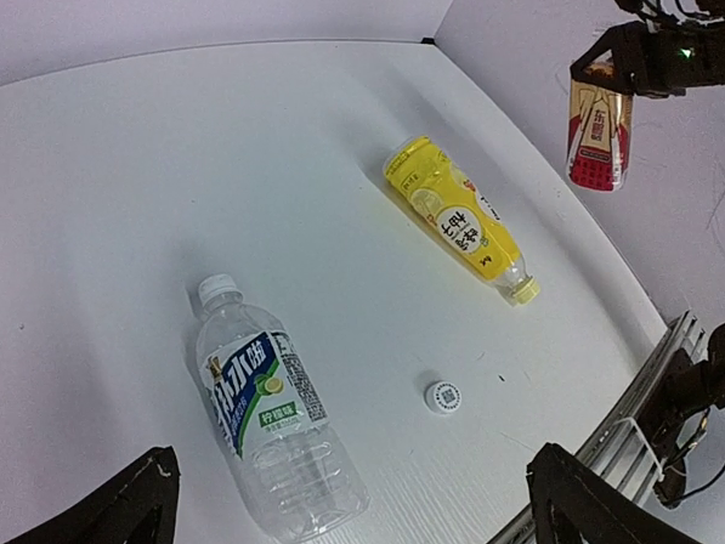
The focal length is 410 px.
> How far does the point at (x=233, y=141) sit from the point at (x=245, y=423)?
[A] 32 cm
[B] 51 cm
A
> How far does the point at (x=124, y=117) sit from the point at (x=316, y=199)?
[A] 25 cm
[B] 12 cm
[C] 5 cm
A
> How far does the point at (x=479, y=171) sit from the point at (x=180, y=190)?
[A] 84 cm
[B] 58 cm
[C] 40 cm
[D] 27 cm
C
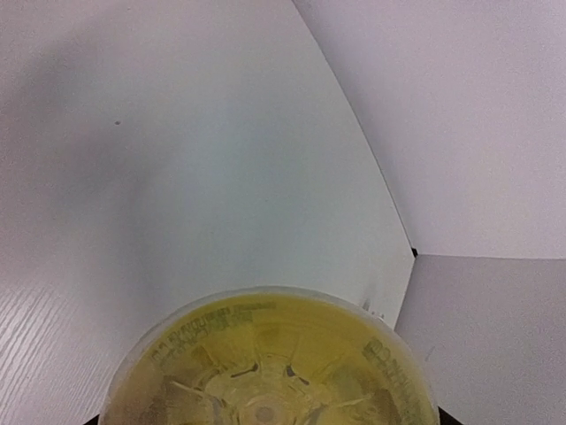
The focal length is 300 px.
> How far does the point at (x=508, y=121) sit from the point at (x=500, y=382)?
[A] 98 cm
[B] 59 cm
B
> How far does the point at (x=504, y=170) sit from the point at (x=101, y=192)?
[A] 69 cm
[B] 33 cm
A
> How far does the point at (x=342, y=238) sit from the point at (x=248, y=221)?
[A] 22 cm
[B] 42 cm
A
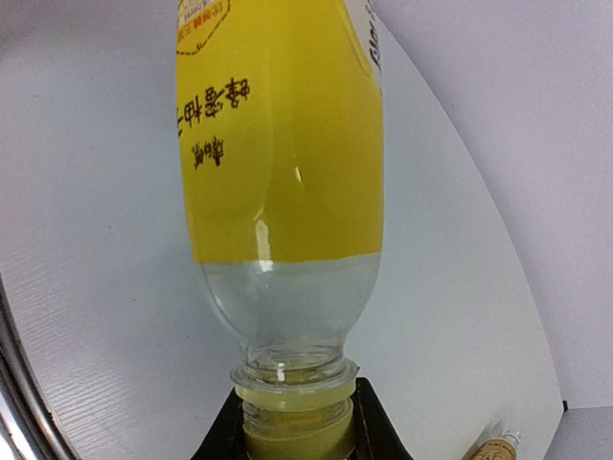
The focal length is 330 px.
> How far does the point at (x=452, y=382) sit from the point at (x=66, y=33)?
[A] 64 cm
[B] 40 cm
A
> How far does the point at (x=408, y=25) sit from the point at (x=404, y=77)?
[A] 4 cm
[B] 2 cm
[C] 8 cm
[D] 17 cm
D
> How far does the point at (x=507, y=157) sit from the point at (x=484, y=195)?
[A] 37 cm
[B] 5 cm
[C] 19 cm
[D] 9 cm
D
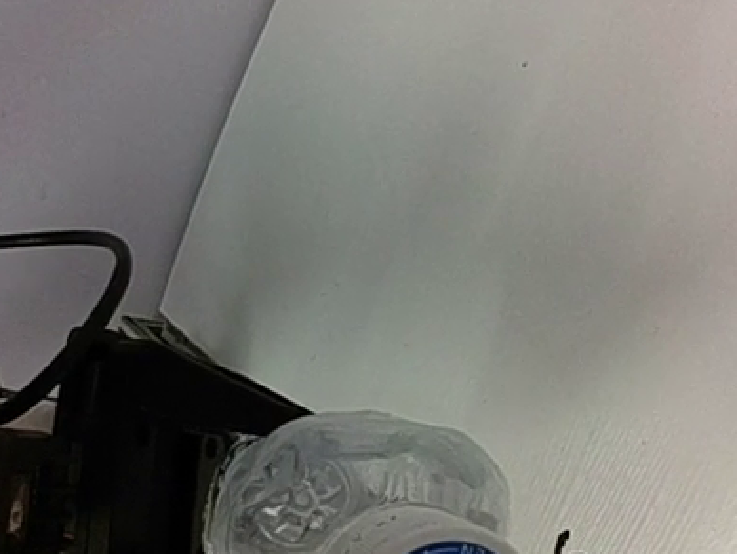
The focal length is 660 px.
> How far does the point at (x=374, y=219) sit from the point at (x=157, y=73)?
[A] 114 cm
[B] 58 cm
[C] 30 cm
C
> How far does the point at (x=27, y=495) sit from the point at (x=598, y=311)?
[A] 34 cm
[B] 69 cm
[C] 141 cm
A
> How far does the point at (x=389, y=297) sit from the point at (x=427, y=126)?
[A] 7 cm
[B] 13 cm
B
